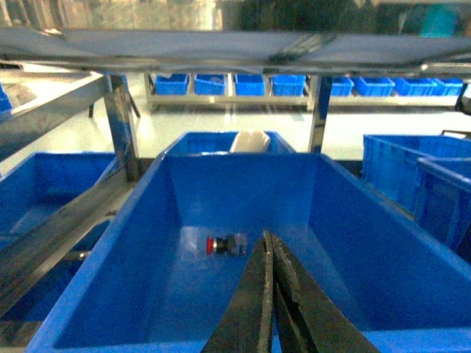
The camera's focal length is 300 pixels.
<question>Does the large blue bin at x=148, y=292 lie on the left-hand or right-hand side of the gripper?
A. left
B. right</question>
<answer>A.</answer>
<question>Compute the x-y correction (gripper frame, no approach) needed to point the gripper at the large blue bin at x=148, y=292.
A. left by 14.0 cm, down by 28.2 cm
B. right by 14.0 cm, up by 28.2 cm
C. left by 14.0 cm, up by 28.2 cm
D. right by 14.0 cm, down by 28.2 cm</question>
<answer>A.</answer>
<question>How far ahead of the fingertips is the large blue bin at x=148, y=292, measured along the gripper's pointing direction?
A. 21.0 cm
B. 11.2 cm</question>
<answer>A.</answer>
